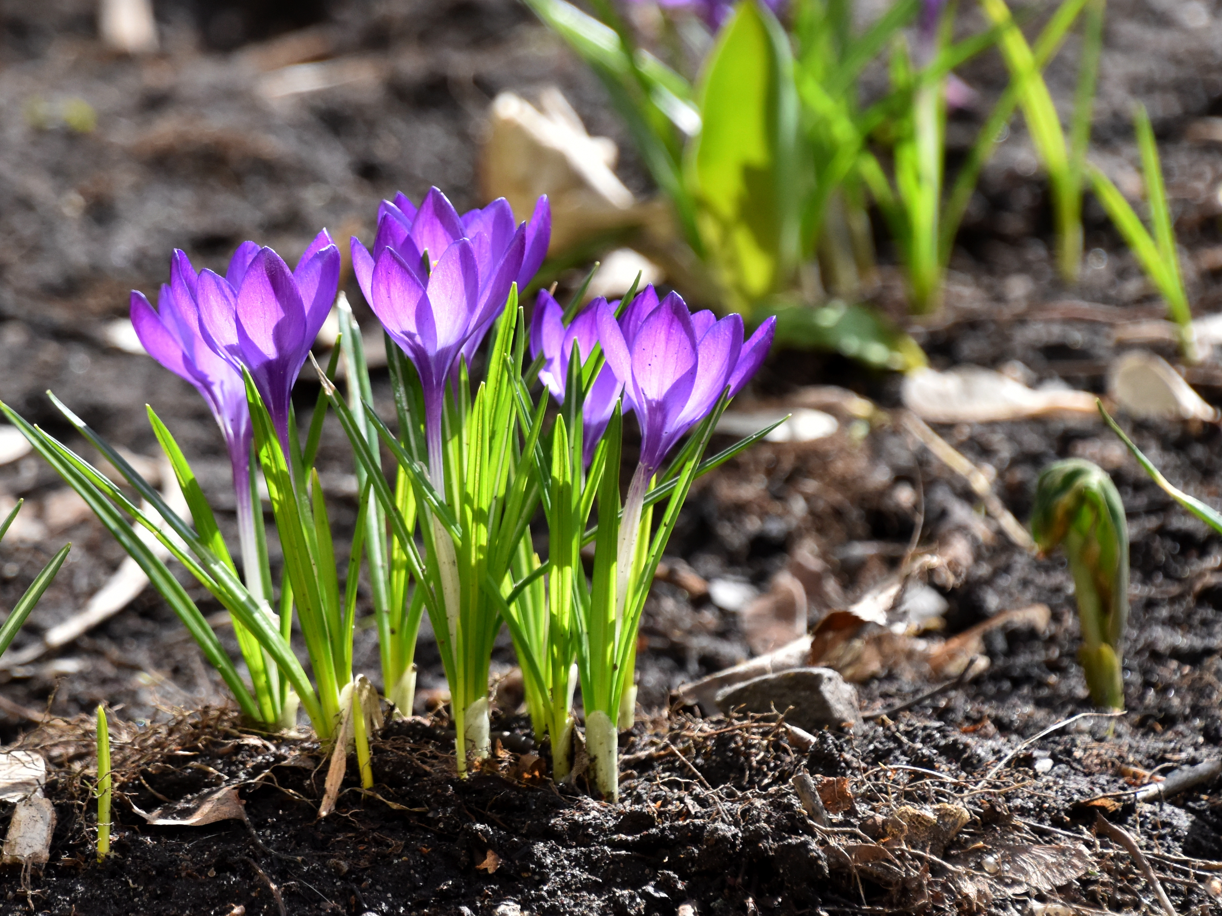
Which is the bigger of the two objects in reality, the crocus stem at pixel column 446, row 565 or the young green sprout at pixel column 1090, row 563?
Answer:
The crocus stem.
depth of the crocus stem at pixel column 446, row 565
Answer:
0.405 metres.
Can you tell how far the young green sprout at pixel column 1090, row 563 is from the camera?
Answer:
0.442 metres.
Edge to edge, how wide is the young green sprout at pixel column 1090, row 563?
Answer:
0.018 metres.
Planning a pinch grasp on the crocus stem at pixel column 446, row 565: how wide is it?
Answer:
0.004 metres.
